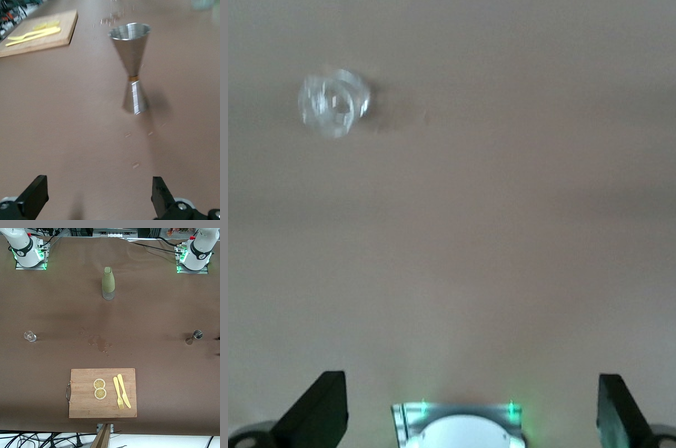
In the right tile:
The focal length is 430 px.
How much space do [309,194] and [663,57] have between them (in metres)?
0.40

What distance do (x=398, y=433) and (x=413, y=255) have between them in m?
0.34

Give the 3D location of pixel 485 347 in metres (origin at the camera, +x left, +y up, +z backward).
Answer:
(-0.047, -0.171, -0.594)

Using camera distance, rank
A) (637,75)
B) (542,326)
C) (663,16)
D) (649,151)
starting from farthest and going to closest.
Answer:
(542,326) → (649,151) → (637,75) → (663,16)

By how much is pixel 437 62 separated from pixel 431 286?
0.884 feet

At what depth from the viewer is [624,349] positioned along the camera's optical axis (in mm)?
572

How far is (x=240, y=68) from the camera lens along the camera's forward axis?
449mm

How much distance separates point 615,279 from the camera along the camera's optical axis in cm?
51.9

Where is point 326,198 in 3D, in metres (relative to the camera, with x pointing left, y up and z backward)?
(0.141, 0.029, -0.508)

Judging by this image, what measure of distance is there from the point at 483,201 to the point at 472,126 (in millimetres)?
87

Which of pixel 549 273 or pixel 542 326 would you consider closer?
pixel 549 273

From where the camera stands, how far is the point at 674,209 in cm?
46.5

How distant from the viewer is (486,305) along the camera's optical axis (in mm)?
558

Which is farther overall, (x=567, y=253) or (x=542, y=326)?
(x=542, y=326)

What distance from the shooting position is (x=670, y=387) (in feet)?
1.97

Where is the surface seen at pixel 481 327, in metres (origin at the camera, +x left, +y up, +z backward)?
(-0.040, -0.139, -0.578)

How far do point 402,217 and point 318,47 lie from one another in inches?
7.61

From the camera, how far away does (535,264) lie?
520mm

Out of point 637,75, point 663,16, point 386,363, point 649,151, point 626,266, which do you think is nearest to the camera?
point 663,16

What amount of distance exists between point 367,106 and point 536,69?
0.570ft

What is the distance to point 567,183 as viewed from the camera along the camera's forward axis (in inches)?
18.35

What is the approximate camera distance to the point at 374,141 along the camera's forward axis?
469 millimetres

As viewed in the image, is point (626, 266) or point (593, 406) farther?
point (593, 406)
